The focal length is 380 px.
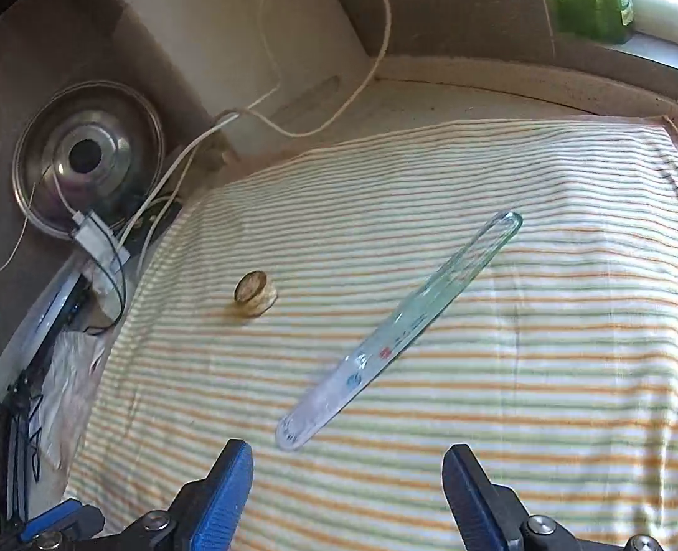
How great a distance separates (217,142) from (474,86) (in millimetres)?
367

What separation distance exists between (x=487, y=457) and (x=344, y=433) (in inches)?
3.31

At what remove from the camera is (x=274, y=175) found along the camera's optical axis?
0.46 m

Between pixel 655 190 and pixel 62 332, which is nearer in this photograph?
pixel 655 190

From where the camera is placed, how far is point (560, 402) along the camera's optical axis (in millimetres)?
162

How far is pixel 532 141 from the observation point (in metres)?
0.31

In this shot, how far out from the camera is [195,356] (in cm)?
31.4

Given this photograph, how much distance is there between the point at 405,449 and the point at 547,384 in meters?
0.08

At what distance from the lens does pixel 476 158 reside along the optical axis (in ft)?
1.07

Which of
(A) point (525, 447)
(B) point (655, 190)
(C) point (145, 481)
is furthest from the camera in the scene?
(C) point (145, 481)

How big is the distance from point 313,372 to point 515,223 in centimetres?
17.5

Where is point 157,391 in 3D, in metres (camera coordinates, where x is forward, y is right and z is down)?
(0.308, -0.166, 0.099)

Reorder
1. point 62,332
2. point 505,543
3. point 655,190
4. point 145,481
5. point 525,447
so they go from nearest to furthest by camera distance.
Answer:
point 505,543 → point 525,447 → point 655,190 → point 145,481 → point 62,332

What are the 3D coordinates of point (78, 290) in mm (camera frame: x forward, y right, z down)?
(487, -395, 5)

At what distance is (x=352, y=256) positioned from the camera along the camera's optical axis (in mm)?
309

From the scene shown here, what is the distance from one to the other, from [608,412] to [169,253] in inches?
18.83

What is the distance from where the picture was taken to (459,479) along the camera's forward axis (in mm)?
88

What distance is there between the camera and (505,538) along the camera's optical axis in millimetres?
59

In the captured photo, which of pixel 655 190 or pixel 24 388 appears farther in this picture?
pixel 24 388

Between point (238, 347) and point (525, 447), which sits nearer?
point (525, 447)

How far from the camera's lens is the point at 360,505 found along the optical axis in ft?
0.56

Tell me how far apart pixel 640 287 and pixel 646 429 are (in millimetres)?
89

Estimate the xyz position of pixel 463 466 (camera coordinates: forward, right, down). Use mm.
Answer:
(89, 34, 50)
